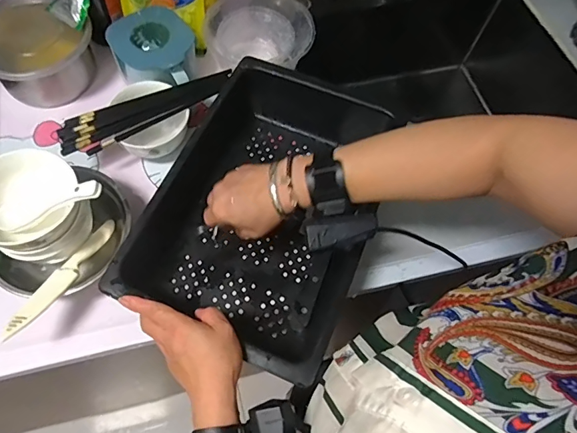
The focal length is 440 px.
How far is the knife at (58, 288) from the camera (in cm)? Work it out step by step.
Edge pixels: (114, 222), (2, 341)
Real size parallel to the image plane ≈ 18.8 cm
Size in the image = √((114 − 2)² + (341 − 222)²) = 163 px
Depth = focal length × real size / size in the image = 440 × 18.8 / 163 = 50.7 cm
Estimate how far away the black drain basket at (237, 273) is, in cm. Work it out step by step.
Edge pixels: (371, 104), (247, 362)
Real size parallel to the image plane ≈ 37.7 cm
Size in the image = √((371 − 247)² + (362 − 104)²) = 286 px
Depth = focal length × real size / size in the image = 440 × 37.7 / 286 = 58.0 cm
